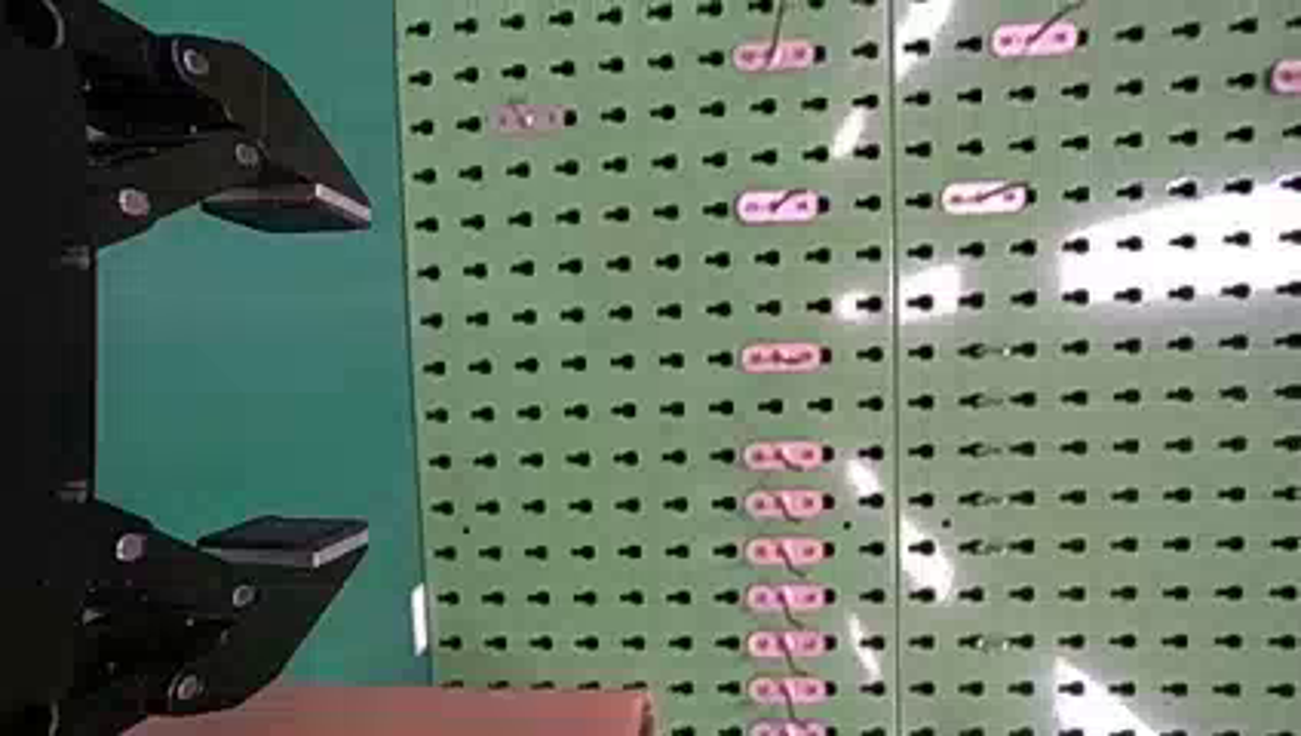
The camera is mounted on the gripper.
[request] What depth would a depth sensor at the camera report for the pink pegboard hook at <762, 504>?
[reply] Looks like 673mm.
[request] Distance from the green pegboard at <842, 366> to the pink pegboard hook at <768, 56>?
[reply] 313mm or so.
